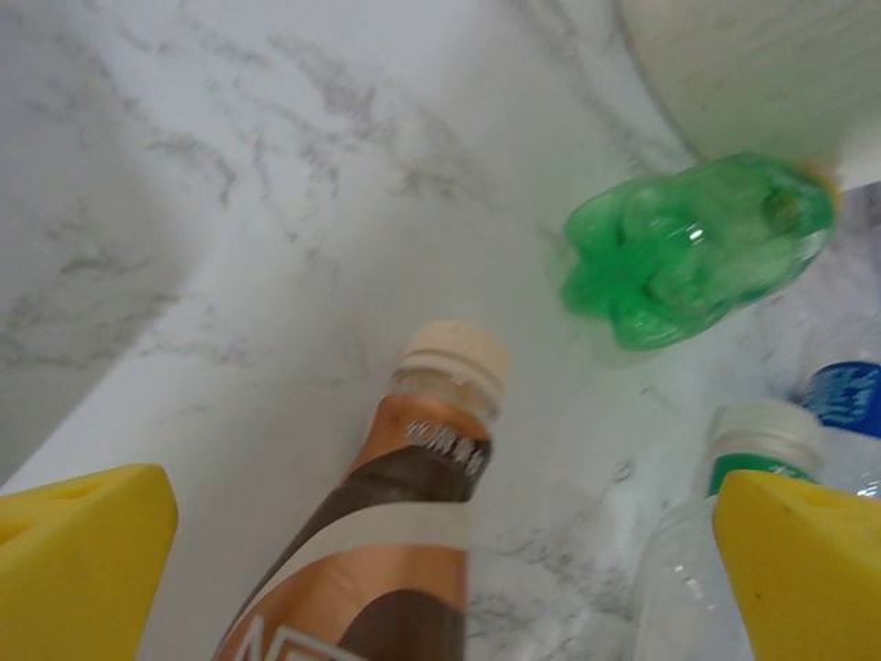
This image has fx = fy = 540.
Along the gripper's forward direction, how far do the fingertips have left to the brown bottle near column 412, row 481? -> The brown bottle near column 412, row 481: 2.6 centimetres.
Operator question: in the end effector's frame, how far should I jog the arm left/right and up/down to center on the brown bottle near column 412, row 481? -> You'd move 0.8 centimetres to the left and 2.2 centimetres down.
